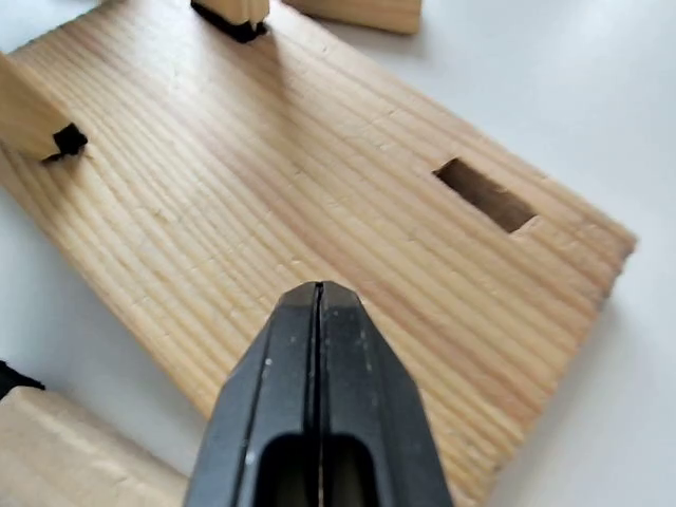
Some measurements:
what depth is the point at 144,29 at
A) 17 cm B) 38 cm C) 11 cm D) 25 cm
A
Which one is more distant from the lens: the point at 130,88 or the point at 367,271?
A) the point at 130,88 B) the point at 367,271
A
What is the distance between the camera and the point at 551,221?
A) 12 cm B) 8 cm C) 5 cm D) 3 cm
A
